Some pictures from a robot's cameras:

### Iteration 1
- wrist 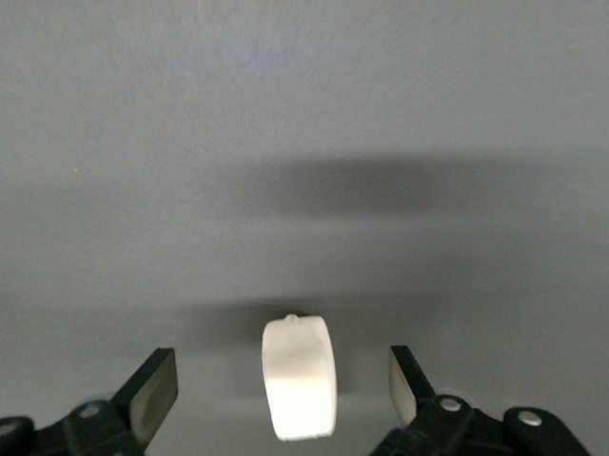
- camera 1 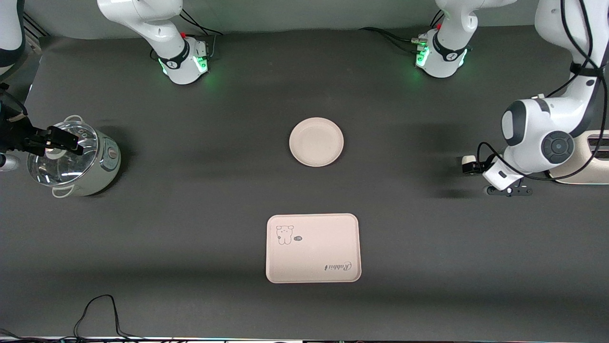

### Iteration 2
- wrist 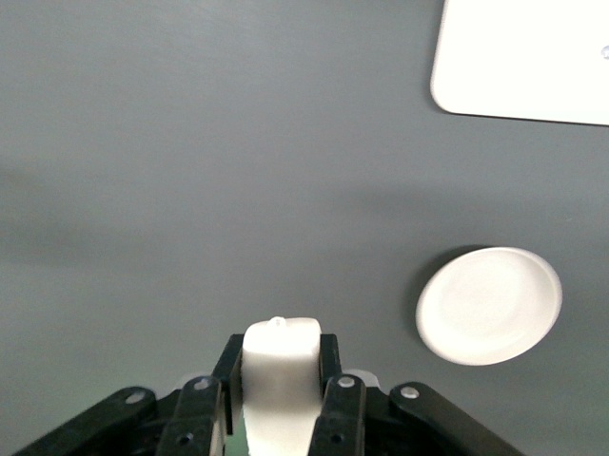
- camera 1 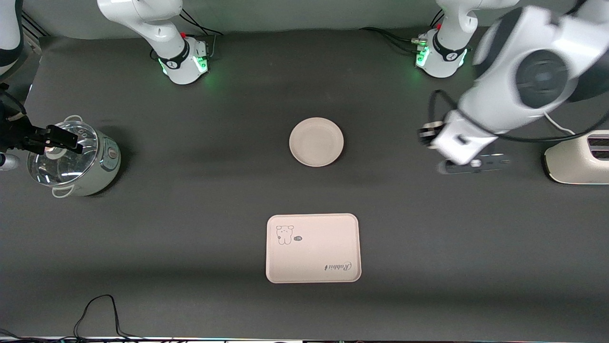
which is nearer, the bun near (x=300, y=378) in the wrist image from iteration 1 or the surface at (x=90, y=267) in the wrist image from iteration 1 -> the bun near (x=300, y=378) in the wrist image from iteration 1
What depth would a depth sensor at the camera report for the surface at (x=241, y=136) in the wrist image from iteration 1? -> 18.0 centimeters
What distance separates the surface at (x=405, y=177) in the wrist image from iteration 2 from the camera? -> 48.7 centimeters
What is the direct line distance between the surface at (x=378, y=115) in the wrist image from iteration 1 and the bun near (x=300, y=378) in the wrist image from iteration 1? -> 13.2 centimeters
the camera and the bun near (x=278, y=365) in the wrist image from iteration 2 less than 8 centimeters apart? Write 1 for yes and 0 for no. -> 0
